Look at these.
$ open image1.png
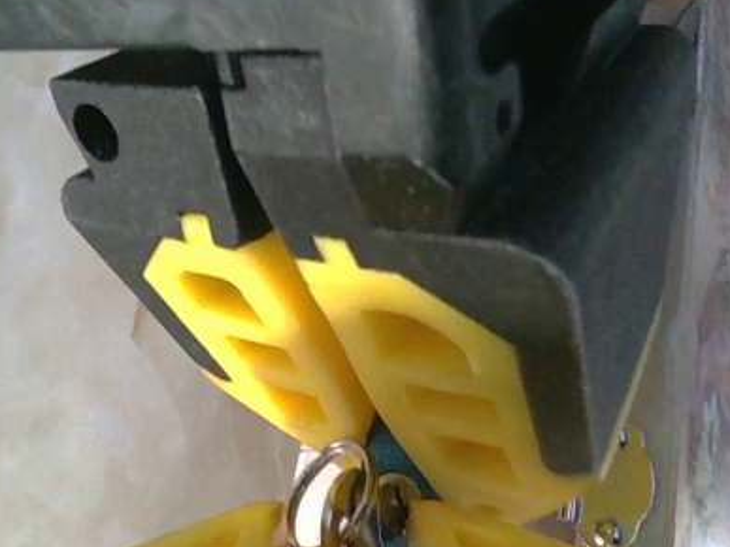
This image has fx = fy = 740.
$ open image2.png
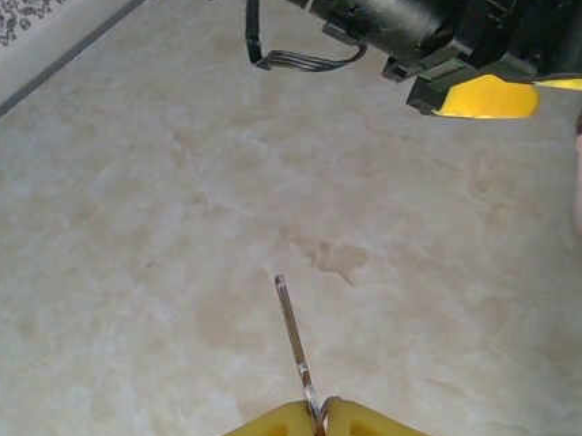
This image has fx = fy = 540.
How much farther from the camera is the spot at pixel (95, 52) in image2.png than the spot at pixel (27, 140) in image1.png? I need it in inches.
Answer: 20.6 inches
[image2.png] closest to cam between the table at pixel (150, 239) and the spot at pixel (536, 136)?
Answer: The spot at pixel (536, 136)
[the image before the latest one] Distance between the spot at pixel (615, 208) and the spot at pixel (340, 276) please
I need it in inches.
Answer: About 0.9 inches
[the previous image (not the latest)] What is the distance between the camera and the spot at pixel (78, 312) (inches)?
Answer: About 6.9 inches
